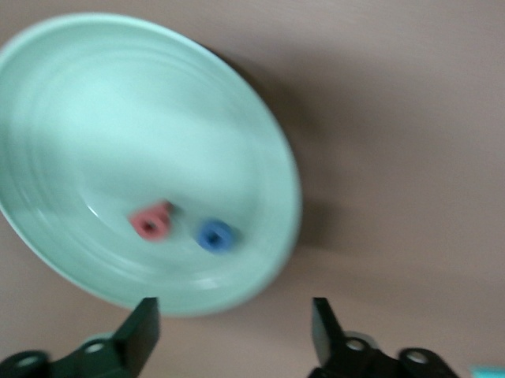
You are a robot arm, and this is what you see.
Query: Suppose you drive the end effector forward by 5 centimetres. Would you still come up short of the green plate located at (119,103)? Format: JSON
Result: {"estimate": false}
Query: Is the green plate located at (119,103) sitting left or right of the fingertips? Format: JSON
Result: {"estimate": "left"}
